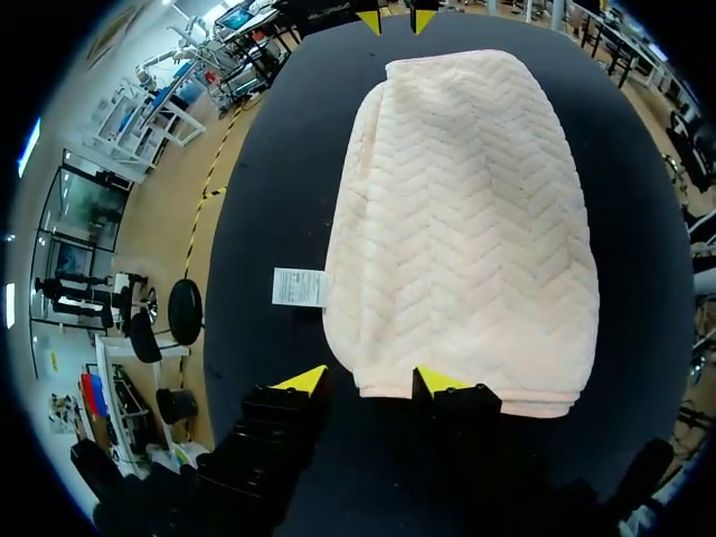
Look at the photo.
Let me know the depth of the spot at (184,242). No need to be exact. It's about 141 centimeters away.
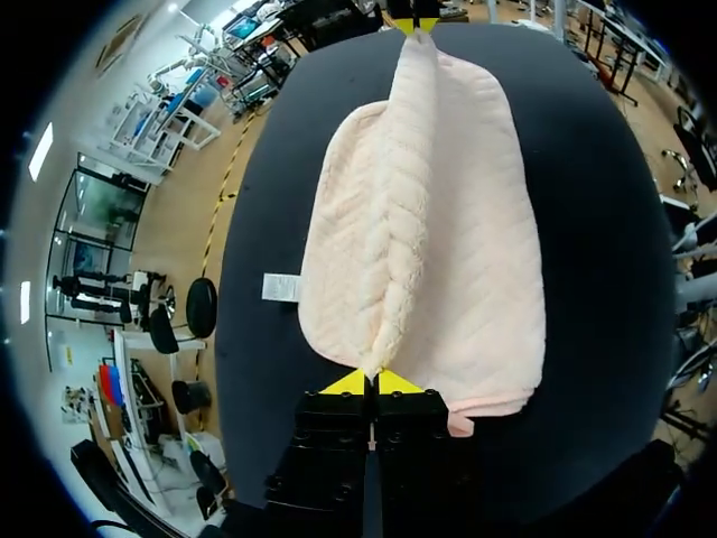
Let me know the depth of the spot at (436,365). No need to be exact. It's about 15 centimeters away.
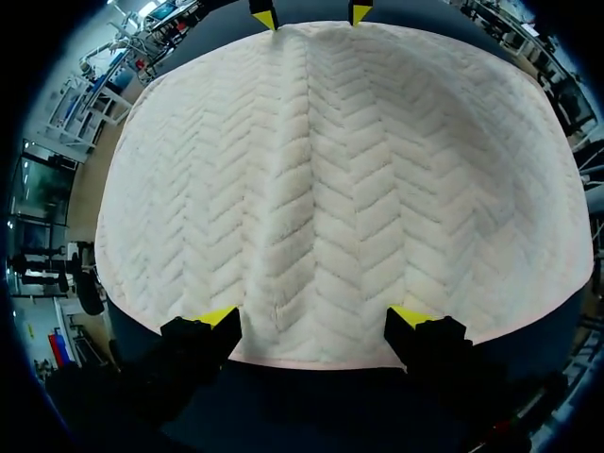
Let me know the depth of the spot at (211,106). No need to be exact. It's about 13 centimeters away.
